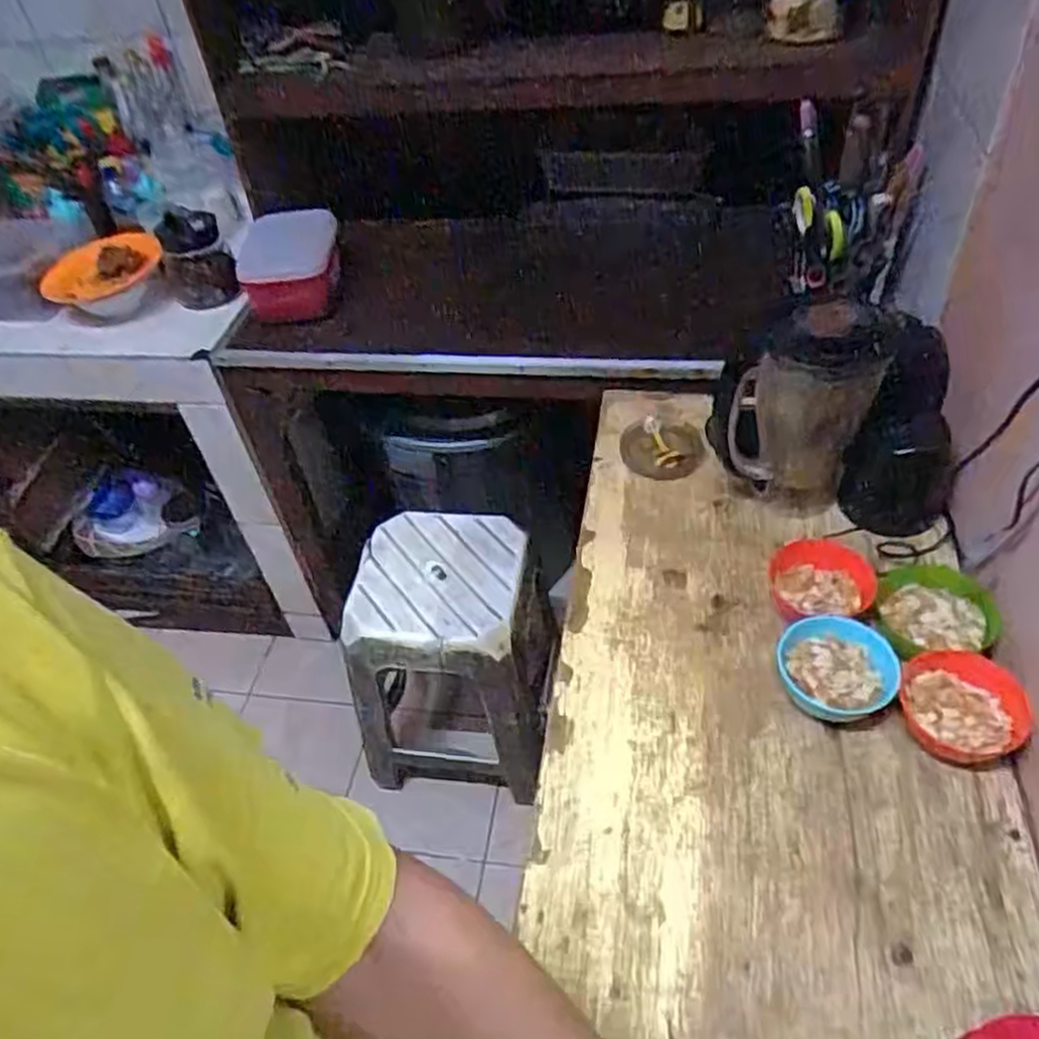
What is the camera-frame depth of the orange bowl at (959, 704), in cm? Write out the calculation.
Opposite edges: (901, 708), (1031, 708)
Actual span parallel to the image plane ≈ 12.6 cm
Span in pixels = 1031 - 901 = 130 px
Focal length ≈ 790 px
Depth = focal length * actual span / span in pixels = 790 * 12.6 / 130 = 76.6 cm
